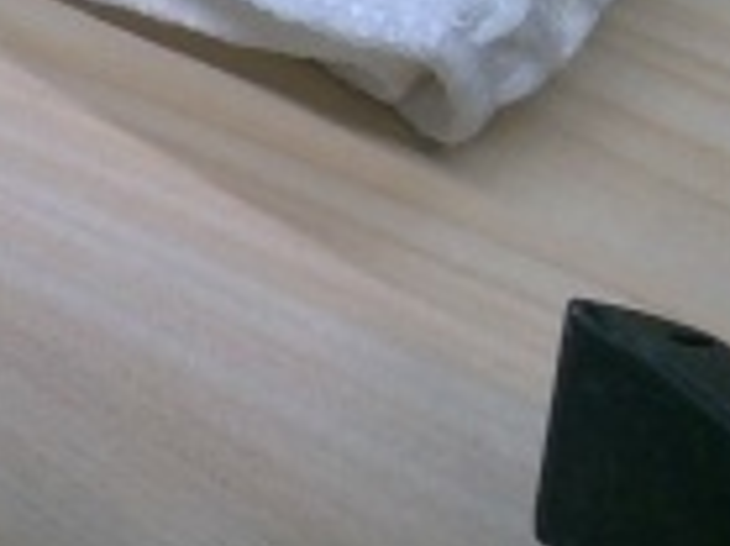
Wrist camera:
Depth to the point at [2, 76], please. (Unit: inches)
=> 5.9 in
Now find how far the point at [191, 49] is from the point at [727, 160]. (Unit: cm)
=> 7.2 cm
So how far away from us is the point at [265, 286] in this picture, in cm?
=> 14.0 cm
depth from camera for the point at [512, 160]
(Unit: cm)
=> 15.8 cm
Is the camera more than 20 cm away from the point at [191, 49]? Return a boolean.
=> False
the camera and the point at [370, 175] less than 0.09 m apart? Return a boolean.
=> False
